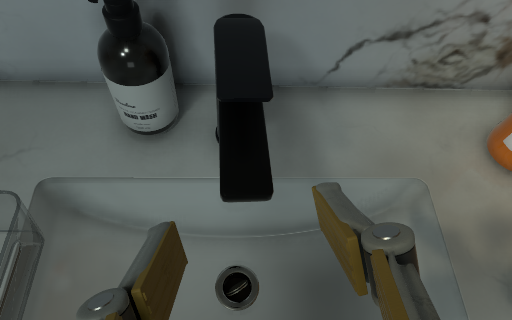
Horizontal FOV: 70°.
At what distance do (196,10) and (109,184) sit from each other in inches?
8.89

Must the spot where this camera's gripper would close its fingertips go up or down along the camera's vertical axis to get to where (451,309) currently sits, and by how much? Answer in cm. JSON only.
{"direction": "down", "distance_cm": 12.5}

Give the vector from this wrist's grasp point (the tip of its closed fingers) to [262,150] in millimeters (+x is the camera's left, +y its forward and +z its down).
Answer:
(-8, 124, -45)

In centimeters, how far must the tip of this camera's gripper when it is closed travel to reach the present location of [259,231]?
38.4

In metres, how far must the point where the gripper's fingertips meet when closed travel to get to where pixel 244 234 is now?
0.389

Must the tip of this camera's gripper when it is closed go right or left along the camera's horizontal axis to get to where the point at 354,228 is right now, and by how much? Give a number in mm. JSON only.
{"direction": "right", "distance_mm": 39}

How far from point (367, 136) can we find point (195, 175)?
0.229 metres

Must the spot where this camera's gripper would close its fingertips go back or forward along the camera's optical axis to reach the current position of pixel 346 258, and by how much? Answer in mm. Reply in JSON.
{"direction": "back", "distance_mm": 36}

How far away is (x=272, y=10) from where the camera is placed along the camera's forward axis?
409 mm

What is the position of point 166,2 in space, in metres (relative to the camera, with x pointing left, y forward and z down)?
(0.097, 0.396, -0.171)

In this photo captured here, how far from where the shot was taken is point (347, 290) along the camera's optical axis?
49.0 cm

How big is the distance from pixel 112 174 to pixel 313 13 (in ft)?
0.973

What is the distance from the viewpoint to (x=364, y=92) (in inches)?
20.45

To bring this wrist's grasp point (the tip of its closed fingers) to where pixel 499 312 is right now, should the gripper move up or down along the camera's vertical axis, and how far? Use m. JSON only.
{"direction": "down", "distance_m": 0.120}

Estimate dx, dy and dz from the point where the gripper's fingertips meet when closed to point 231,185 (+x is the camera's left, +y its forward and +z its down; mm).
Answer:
(15, 104, -18)

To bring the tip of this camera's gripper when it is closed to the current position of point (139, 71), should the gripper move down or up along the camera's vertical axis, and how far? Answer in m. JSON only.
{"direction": "up", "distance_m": 0.125}

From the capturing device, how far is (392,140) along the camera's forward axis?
0.479 meters

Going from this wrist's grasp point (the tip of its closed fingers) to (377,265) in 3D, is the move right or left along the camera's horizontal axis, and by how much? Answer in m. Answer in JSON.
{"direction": "right", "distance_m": 0.039}

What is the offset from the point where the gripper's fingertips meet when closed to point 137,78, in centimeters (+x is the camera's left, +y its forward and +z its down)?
(11.6, 19.9, -11.9)

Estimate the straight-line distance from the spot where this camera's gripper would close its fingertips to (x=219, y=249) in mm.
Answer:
386
